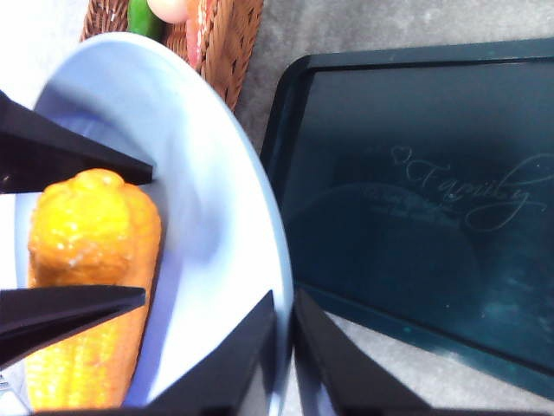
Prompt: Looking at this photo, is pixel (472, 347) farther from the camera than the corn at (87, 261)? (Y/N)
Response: Y.

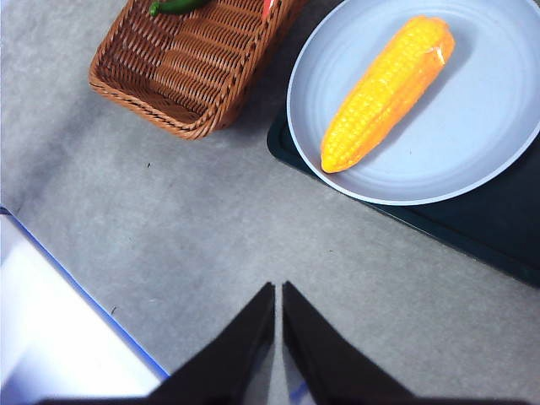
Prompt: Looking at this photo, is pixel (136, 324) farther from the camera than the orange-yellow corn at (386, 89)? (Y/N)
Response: Y.

